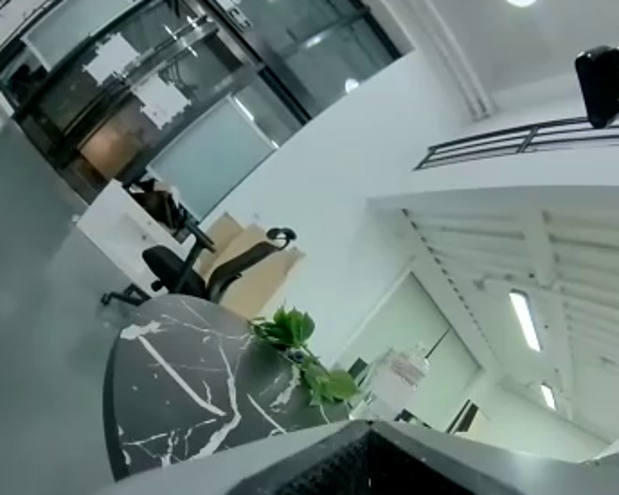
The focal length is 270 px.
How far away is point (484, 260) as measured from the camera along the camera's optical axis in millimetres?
2857

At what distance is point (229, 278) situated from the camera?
1890mm

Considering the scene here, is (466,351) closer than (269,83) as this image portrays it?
No

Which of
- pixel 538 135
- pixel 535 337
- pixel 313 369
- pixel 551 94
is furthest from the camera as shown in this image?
pixel 551 94

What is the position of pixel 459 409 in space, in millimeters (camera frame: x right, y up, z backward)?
(3160, -3489, -4607)

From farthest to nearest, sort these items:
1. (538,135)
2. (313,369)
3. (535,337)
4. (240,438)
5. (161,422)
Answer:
(535,337) → (538,135) → (313,369) → (240,438) → (161,422)

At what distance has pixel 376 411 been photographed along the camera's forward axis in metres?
0.429

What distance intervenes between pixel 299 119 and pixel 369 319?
2.840 m

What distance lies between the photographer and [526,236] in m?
1.933

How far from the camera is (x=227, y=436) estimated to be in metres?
0.178

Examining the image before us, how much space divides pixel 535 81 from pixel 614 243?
2860 mm

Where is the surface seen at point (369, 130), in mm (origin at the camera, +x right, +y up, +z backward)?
(737, 1547, -3421)

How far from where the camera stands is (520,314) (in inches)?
93.23

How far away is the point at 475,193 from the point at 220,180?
2708 mm

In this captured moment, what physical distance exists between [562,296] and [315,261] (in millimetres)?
2863

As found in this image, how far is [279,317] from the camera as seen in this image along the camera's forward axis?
1.975 ft

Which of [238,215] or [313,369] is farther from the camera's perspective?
[238,215]

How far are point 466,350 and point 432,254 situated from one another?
8.070ft

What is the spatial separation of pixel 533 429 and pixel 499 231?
4733 millimetres

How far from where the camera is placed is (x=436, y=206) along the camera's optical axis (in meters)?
2.554

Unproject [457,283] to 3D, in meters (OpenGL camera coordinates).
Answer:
(2.276, -0.517, -3.753)

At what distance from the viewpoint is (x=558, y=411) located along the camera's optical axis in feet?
10.665

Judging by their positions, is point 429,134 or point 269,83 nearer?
point 269,83
